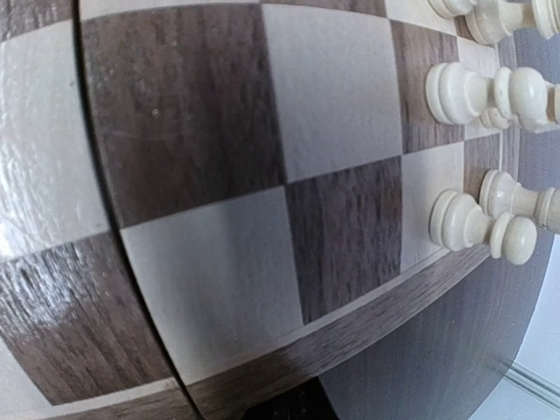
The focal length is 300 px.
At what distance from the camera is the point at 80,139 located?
0.132 feet

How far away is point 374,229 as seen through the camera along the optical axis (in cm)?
7.6

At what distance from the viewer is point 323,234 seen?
0.068 meters

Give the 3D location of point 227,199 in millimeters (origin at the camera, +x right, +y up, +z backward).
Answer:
(-11, 2, -55)

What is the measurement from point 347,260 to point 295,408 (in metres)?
0.041

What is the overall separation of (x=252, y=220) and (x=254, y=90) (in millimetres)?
25

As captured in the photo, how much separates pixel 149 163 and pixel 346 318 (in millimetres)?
64

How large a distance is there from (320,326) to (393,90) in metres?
0.065

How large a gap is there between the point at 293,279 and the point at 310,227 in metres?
0.012

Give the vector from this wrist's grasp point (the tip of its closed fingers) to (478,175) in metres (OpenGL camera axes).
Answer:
(0.077, 0.068, -0.010)

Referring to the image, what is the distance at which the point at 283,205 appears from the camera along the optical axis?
6.1 cm

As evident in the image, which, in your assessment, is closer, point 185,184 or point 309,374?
point 185,184

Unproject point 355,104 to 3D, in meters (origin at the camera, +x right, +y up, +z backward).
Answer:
(0.016, 0.024, -0.065)

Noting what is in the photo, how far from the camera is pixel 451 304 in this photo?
147mm

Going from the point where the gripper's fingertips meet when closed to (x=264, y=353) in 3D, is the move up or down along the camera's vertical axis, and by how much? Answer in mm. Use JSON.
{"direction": "up", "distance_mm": 19}

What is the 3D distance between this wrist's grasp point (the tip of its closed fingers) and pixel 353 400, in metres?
0.065

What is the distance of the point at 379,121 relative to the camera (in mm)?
69

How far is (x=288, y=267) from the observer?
65 mm

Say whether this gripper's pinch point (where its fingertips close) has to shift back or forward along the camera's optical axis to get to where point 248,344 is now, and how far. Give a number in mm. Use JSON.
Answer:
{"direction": "back", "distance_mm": 28}

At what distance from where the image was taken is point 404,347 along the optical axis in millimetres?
134

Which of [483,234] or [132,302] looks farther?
[483,234]

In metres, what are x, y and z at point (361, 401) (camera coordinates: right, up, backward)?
(0.041, -0.102, -0.131)

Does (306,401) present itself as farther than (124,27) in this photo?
Yes

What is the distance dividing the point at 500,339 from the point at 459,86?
318mm

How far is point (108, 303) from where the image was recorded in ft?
0.156
